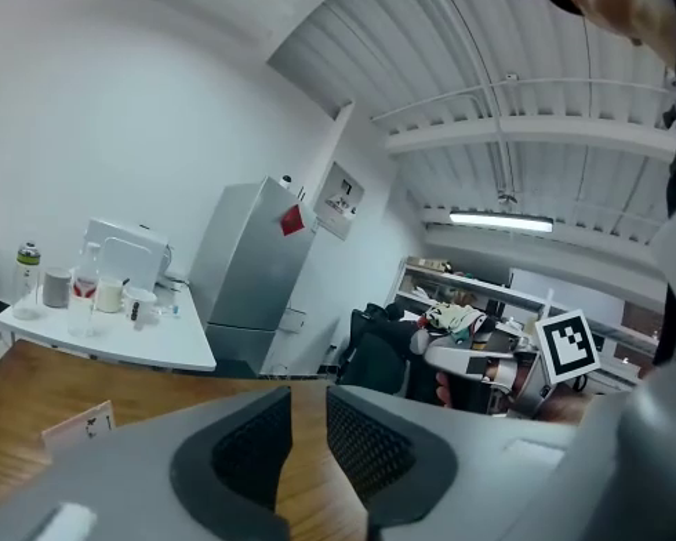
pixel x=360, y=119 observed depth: 1.908 metres
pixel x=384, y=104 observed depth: 1.786 metres
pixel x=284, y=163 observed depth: 1.640 metres
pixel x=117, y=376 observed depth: 0.270 metres
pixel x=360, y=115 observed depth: 1.900 metres
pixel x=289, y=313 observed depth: 1.754 metres
